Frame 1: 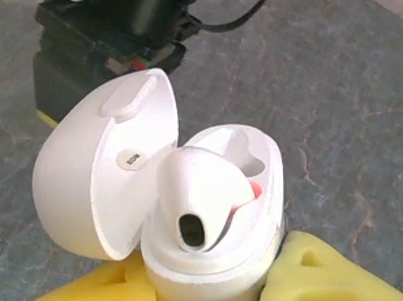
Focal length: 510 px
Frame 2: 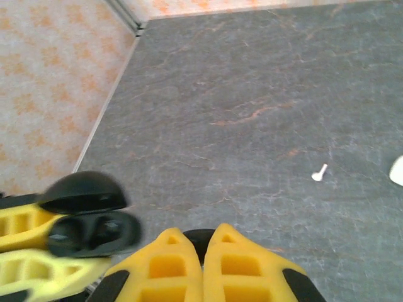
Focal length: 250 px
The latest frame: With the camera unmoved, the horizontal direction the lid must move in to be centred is right.
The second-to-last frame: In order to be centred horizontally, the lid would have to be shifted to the right.
